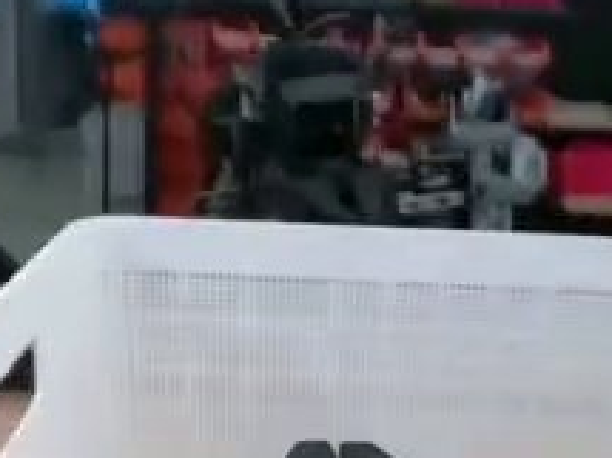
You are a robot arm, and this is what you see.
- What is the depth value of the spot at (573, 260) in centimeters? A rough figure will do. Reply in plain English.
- 44 centimeters or so.
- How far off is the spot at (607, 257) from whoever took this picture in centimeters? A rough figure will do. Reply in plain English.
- 44 centimeters from the camera.
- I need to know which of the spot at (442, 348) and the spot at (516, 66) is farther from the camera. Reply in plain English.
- The spot at (516, 66).
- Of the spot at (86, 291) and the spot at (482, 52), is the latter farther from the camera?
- yes
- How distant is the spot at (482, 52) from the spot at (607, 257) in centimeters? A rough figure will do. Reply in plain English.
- roughly 166 centimeters
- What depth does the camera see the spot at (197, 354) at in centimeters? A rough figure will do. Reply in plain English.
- Estimated at 44 centimeters.
